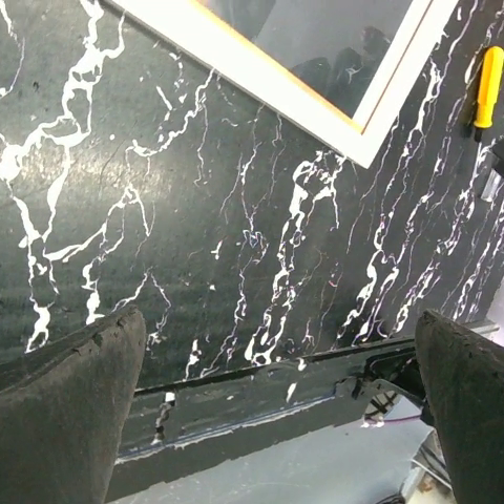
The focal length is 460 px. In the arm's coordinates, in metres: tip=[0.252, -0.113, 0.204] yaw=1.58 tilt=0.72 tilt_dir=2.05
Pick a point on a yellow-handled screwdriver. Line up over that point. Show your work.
Yellow-handled screwdriver: at (492, 60)
Spot straight below the gripper: (90, 152)
Offset right in the image ≈ 0.409 m
Offset up in the image ≈ 0.012 m
Image right, in the arm's axes = (cos(yaw), sin(yaw)) = (cos(1.58), sin(1.58)) = (-0.009, 1.000)
Image up, in the arm's axes = (-sin(yaw), cos(yaw)) = (-1.000, -0.009)
Move = offset right × image right + offset up × image up = 0.409 × (-0.009, 1.000) + 0.012 × (-1.000, -0.009) = (-0.016, 0.409) m
Target = tip + move = (0.252, -0.113) + (-0.016, 0.409) = (0.236, 0.296) m
Distance to move = √((-0.016)² + 0.409²) = 0.409 m
Lined up before moving (within 0.02 m)? 0.409 ≥ 0.02, so no
